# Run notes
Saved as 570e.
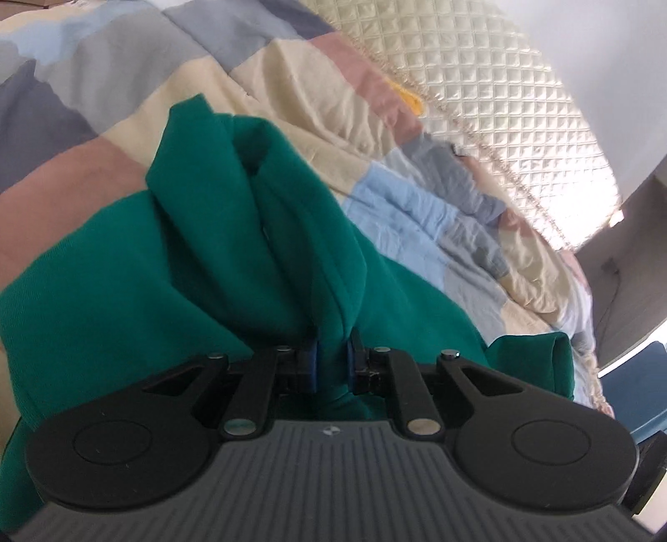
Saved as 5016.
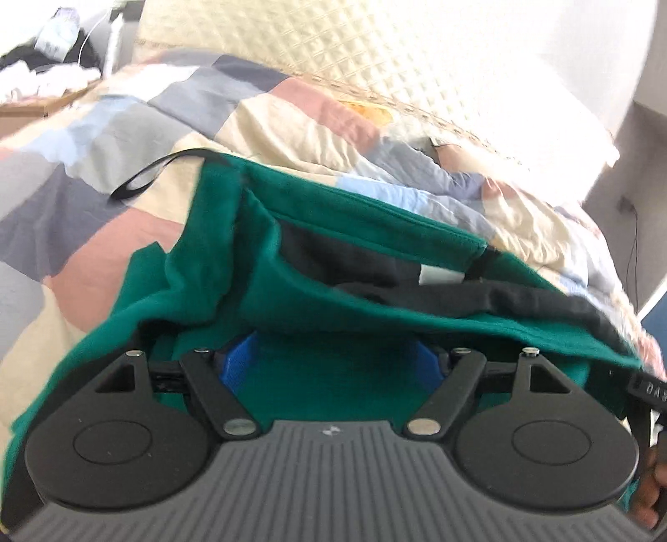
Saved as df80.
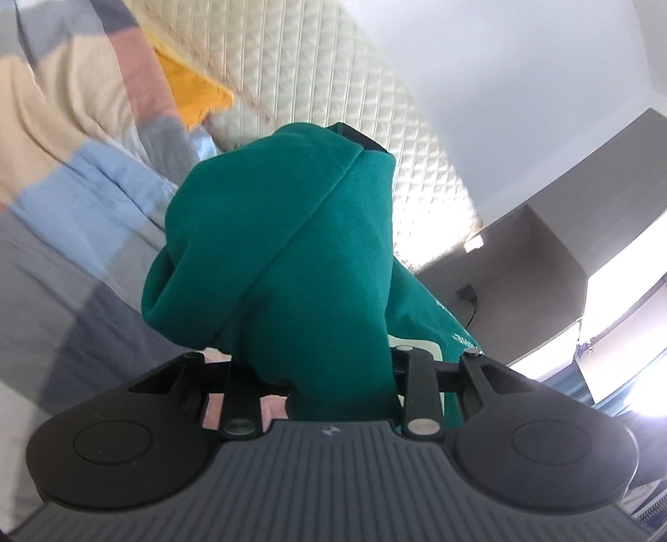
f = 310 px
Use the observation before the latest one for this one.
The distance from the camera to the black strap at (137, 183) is thirty-five centimetres.
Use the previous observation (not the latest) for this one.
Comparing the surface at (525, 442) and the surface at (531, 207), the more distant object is the surface at (531, 207).
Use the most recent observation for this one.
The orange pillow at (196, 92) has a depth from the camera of sixty-four centimetres.
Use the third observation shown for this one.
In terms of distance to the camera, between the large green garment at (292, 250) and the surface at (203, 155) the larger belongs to the surface at (203, 155).
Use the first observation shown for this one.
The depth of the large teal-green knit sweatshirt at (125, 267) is eleven centimetres.
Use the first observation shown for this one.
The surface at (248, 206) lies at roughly thirteen centimetres from the camera.
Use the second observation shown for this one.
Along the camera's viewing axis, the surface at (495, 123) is eighty-four centimetres out.
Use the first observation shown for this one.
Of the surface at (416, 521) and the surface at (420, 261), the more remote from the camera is the surface at (420, 261).
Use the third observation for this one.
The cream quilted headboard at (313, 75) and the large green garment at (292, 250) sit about eighty-three centimetres from each other.
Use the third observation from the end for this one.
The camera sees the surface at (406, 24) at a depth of fifty-nine centimetres.
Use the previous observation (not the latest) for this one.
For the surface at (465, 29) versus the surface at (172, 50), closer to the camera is the surface at (172, 50).
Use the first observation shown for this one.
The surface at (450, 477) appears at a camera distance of four centimetres.
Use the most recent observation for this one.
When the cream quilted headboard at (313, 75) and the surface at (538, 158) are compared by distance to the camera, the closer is the cream quilted headboard at (313, 75).
